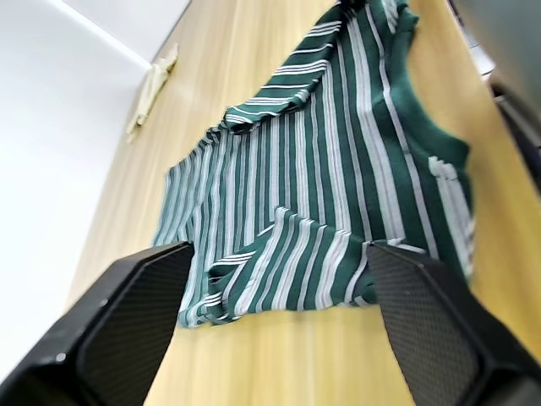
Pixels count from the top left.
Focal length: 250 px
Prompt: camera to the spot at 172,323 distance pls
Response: Roughly 8 cm.

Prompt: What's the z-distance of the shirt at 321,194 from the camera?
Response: Roughly 20 cm from the viewpoint.

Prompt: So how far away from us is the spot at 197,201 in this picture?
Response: It's roughly 35 cm from the lens.

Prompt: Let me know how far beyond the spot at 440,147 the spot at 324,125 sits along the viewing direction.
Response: It's 8 cm deeper.

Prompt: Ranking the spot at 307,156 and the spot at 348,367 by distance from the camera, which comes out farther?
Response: The spot at 307,156 lies farther out.

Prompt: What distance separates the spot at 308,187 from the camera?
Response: 22 cm from the camera.

